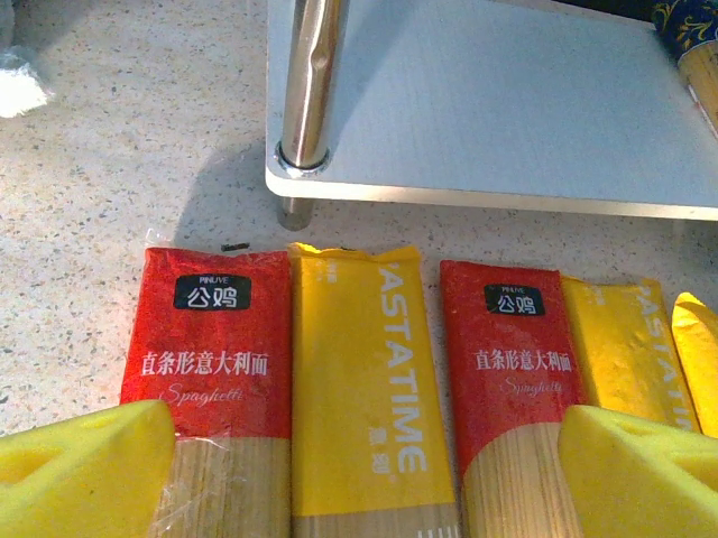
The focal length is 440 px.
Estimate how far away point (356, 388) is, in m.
0.233
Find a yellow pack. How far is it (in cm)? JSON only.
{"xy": [632, 374], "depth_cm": 27.1}
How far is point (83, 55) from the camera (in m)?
0.326
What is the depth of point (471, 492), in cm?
23.0
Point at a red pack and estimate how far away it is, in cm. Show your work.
Pixel: (210, 348)
Edge pixels: (205, 437), (209, 255)
Apparent span = sqrt((209 - 205)^2 + (437 - 255)^2) = 182 px
Physical span: about 9.7 cm
Distance = focal length * physical span / apparent span = 440 * 9.7 / 182 = 23.5 cm
